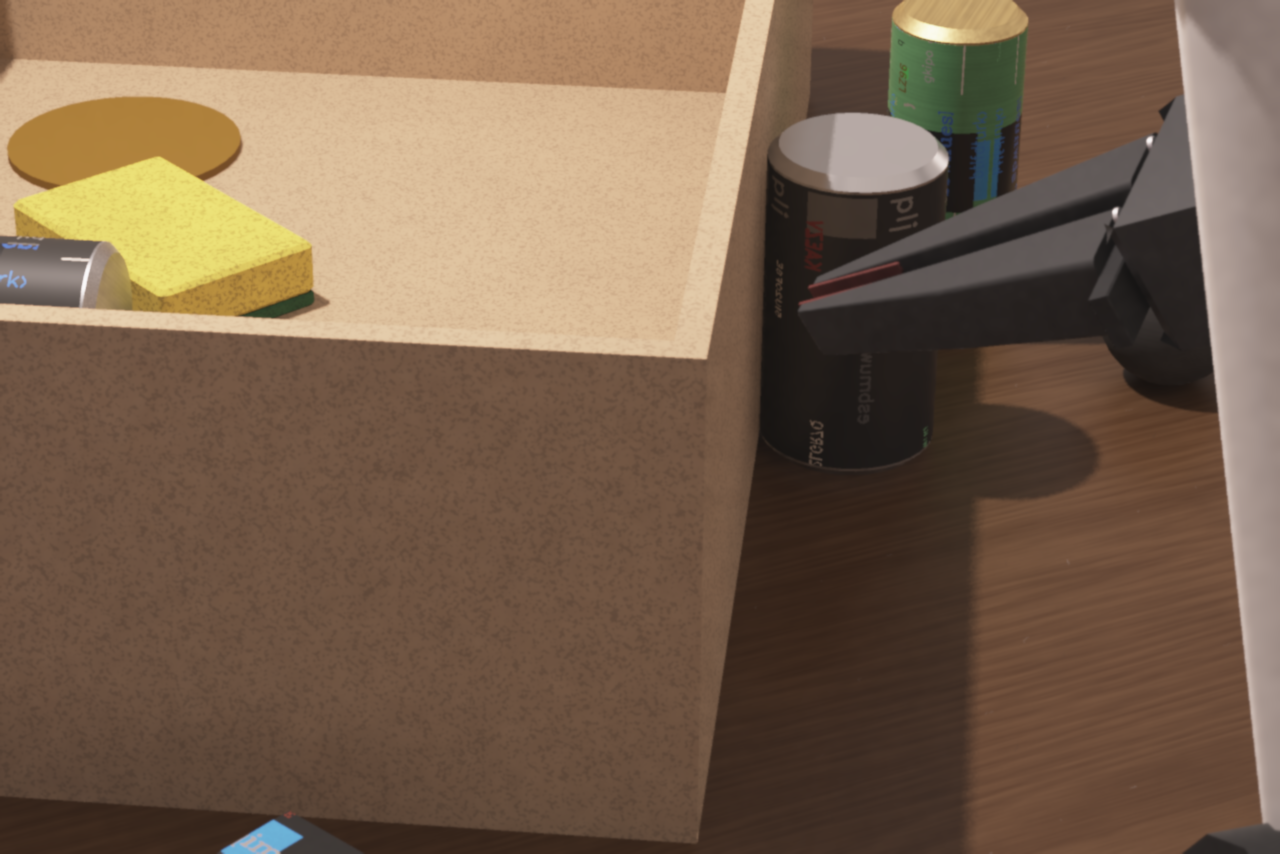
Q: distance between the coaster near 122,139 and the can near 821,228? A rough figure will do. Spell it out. Forty-three centimetres.
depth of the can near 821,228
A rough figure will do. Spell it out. One hundred fifteen centimetres.
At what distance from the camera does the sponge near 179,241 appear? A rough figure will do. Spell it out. One hundred thirty centimetres.
